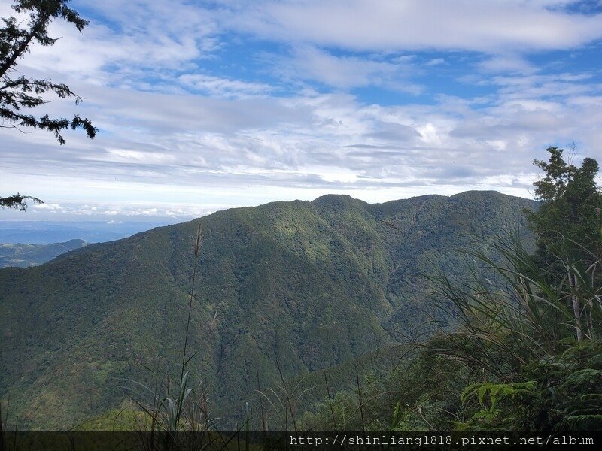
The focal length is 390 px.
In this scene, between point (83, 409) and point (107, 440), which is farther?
point (83, 409)

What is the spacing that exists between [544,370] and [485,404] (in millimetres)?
426

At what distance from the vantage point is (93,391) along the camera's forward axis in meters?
72.4

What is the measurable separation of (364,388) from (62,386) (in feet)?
241

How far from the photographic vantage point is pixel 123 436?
2.14 metres

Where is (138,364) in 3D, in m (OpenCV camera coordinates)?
(-0.75, 0.65, 1.83)

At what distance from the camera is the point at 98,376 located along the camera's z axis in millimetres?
76125

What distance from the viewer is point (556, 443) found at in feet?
4.89

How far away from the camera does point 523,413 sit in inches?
66.4

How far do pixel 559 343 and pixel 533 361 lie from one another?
310mm

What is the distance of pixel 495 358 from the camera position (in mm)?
2105

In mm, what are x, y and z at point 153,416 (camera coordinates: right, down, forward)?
(-557, 725, 1492)

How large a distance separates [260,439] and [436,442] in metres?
0.80

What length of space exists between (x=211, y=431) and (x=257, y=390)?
0.36 meters

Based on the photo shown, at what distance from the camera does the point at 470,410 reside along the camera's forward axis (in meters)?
1.98

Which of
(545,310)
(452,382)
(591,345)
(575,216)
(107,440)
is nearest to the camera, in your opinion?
(591,345)

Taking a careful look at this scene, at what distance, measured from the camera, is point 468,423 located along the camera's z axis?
1.72 m

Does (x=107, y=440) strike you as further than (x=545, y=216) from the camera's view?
No

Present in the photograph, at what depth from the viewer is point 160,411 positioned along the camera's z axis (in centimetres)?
172

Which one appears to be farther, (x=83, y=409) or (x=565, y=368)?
(x=83, y=409)

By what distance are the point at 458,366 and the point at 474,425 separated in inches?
63.2

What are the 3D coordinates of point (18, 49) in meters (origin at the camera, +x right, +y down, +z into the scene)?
(-7.18, -4.47, 10.02)

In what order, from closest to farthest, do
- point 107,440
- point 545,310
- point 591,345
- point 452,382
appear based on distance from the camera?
1. point 591,345
2. point 545,310
3. point 107,440
4. point 452,382
